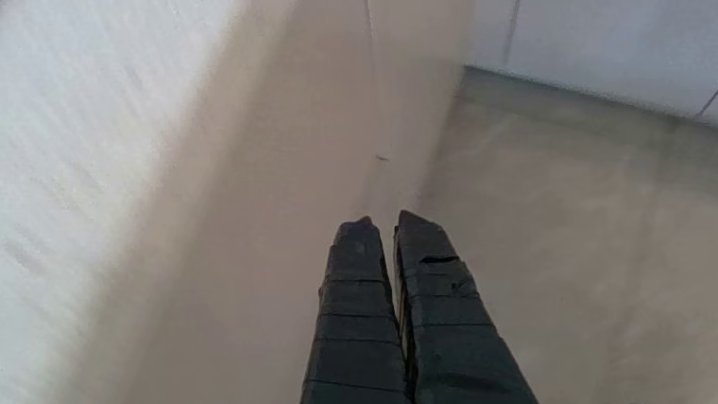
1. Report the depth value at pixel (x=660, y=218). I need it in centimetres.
approximately 103.8 centimetres
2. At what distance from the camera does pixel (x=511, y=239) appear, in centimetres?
approximately 104.5 centimetres
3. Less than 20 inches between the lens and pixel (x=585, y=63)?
nope
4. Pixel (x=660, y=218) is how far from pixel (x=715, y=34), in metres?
approximately 0.312 metres
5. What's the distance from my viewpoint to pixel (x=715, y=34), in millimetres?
approximately 847 millimetres
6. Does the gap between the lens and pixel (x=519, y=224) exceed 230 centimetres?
nope
